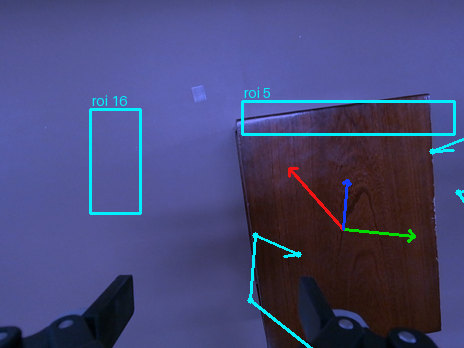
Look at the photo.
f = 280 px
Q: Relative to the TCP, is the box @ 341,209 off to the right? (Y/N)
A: Y
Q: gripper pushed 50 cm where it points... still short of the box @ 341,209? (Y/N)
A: N
